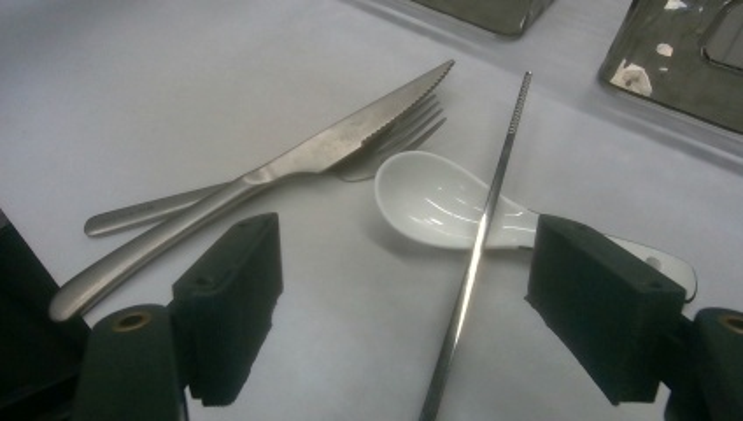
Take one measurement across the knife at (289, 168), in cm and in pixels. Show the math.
True size ≈ 21.8 cm
Edges: (49, 310), (440, 80)
Size in the image = √((440 − 49)² + (310 − 80)²) = 454 px
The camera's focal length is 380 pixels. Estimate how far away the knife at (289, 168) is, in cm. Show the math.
Distance from the camera = focal length × true size / size in the image = 380 × 21.8 / 454 = 18.2 cm
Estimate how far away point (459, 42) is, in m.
0.24
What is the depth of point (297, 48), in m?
0.25
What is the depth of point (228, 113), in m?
0.23
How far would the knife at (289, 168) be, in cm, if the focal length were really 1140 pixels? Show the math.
Distance from the camera = focal length × true size / size in the image = 1140 × 21.8 / 454 = 54.7 cm
